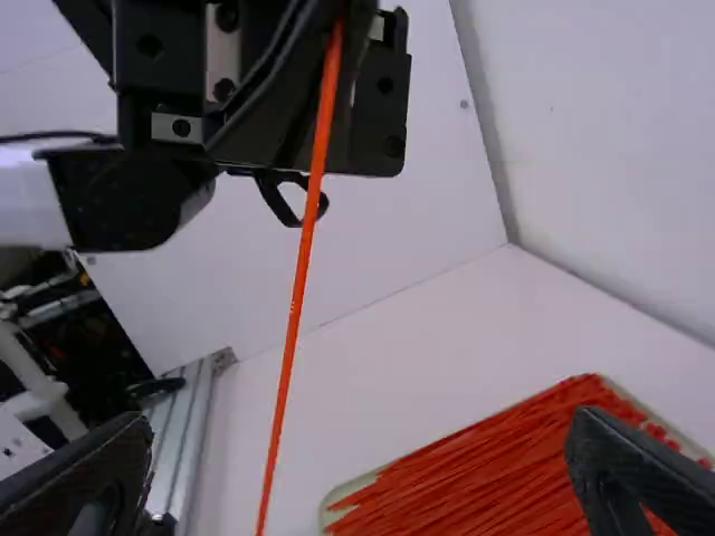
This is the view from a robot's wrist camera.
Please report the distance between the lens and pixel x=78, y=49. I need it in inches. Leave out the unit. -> 25.8
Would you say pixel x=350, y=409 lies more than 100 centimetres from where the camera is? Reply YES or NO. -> NO
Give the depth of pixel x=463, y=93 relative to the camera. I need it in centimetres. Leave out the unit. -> 80.9
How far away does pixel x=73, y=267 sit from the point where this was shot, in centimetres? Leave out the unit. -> 162.7
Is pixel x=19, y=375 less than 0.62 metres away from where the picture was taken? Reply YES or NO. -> NO
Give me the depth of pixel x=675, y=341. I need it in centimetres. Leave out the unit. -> 54.5
